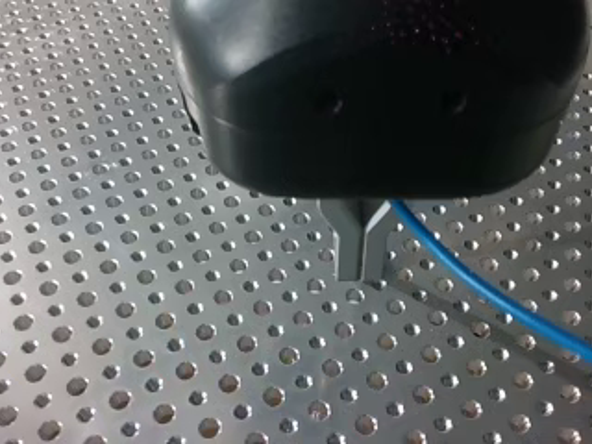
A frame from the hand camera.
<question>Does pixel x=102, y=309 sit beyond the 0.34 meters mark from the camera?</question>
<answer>No.</answer>
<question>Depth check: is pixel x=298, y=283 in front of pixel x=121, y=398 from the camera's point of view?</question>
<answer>No.</answer>
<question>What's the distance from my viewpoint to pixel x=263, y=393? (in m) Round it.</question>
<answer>0.24</answer>
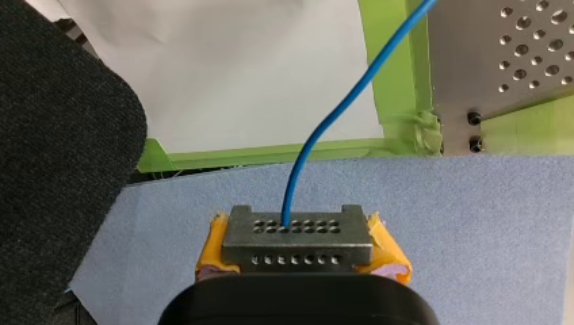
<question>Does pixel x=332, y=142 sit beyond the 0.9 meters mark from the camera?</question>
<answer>No.</answer>
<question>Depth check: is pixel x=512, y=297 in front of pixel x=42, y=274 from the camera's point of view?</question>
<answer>No.</answer>
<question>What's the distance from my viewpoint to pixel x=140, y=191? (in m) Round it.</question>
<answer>0.48</answer>
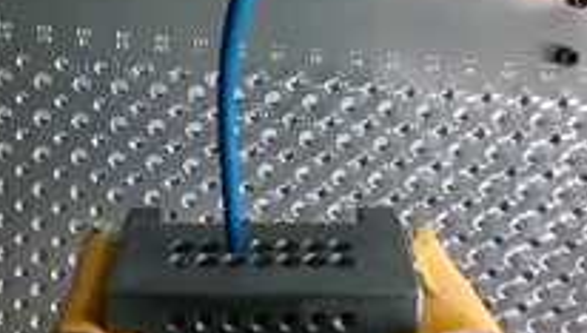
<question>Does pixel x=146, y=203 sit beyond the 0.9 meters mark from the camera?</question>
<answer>No.</answer>
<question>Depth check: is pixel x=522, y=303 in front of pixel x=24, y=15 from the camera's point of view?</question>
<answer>No.</answer>
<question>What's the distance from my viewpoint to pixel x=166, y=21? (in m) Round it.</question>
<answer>0.43</answer>
